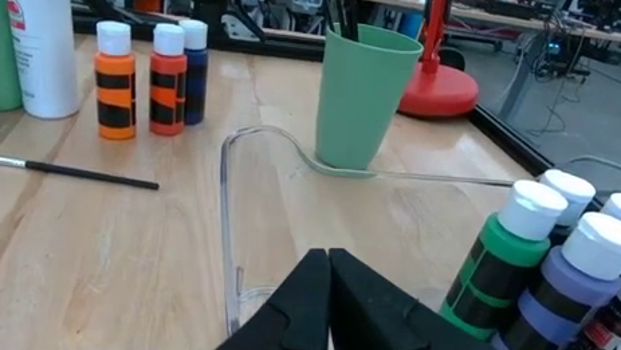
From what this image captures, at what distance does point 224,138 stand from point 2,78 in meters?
0.209

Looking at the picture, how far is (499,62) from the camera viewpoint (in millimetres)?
4204

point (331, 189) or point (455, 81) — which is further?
point (455, 81)

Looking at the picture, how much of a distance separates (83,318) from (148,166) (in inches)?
6.47

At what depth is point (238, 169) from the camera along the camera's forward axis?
392 millimetres

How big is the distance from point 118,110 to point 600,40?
323.7cm

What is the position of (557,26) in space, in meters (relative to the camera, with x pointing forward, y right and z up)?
(2.448, 1.323, 0.800)

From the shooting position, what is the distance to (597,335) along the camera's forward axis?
22.0 centimetres

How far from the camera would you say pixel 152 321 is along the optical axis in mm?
236

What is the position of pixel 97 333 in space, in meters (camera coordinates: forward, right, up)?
(0.222, -0.114, -0.084)

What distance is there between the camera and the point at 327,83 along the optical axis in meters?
0.397

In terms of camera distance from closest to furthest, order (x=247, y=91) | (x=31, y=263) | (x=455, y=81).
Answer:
(x=31, y=263) < (x=247, y=91) < (x=455, y=81)

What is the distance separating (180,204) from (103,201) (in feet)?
0.183

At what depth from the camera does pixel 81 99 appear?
0.447 metres

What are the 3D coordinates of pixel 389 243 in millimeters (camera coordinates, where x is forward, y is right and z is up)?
(342, 61, -54)

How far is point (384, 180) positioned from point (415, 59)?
0.380 ft

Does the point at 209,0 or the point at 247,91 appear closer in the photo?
the point at 247,91

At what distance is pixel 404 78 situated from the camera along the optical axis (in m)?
0.382

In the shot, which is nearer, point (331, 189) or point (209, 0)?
point (331, 189)

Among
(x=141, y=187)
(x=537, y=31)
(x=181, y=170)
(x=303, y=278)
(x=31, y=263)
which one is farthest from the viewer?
(x=537, y=31)

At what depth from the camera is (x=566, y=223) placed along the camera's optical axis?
0.791 feet

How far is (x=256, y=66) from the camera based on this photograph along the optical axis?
25.72 inches

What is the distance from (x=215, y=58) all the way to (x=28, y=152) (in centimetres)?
35.0
